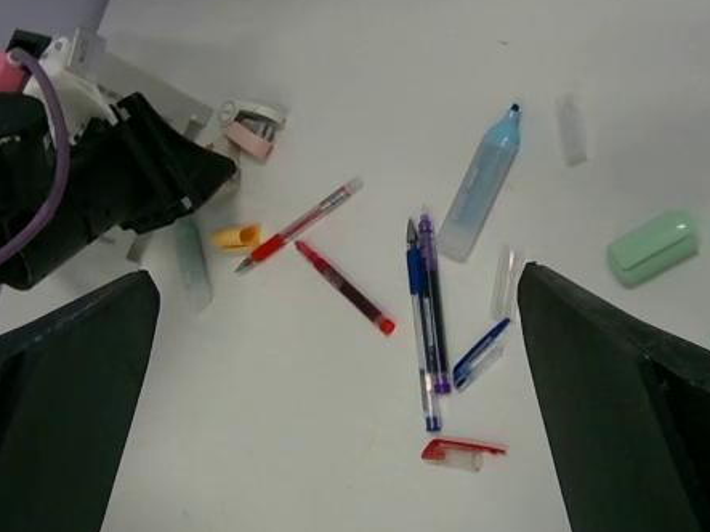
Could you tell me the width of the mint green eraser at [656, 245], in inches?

1.0 inches

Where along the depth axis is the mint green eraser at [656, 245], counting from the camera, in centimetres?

31.3 centimetres

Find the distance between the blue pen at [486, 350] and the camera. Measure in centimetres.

36.4 centimetres

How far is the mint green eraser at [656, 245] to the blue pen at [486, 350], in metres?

0.110 metres

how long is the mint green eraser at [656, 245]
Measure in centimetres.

4.5 centimetres

